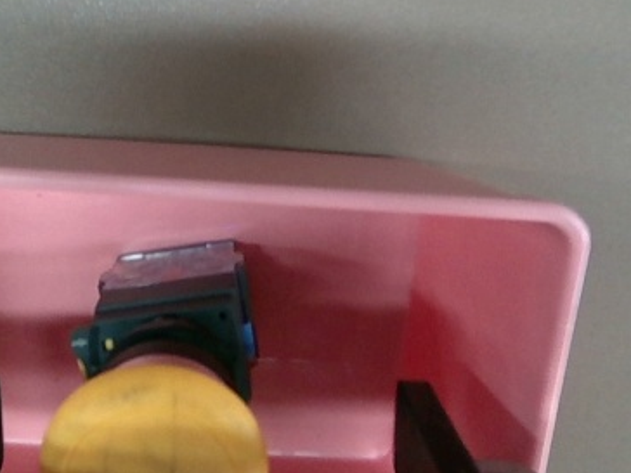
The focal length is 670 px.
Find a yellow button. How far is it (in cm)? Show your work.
Pixel: (153, 454)
Edge pixels: (42, 465), (267, 465)
Size in pixels = 267 − 42 = 225 px
Actual size ≈ 3.7 cm
Depth = focal length × actual size ÷ size in pixels = 670 × 3.7 ÷ 225 = 11.0 cm
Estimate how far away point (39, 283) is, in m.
0.184
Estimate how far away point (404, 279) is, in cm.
18.9
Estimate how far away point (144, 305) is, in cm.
15.0
